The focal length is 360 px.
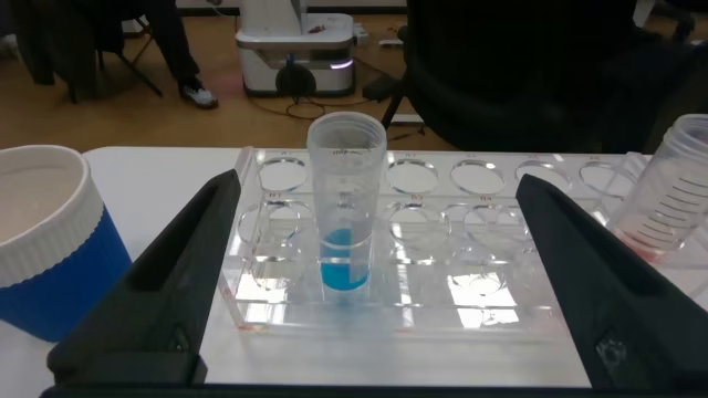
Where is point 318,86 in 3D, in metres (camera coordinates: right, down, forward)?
(-0.151, -0.565, 1.822)

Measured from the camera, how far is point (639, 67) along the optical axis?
0.60 meters

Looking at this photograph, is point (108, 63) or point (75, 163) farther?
point (108, 63)

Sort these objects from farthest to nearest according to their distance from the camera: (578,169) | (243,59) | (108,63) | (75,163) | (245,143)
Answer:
(108,63)
(243,59)
(245,143)
(578,169)
(75,163)

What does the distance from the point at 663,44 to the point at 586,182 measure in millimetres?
700

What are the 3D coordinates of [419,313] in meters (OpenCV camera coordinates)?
(0.043, 0.068, 0.211)

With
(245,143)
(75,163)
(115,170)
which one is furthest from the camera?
(245,143)

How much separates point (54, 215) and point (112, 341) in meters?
0.11

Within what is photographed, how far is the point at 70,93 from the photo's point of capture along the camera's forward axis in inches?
72.53

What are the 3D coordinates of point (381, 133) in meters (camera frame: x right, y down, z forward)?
(0.012, -0.024, 0.133)

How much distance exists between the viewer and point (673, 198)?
0.15m

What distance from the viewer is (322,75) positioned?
1.78m

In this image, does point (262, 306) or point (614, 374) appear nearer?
point (614, 374)

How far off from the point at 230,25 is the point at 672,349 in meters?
3.02

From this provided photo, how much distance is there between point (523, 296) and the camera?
0.21m

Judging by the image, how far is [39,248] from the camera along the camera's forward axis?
0.15 metres

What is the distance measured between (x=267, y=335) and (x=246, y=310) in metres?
0.02

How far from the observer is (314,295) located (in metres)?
0.22

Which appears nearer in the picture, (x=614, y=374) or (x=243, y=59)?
(x=614, y=374)

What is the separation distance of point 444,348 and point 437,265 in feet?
0.16

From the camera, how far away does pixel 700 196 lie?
0.458ft

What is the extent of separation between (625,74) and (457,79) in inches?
12.43

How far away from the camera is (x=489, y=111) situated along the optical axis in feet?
2.49
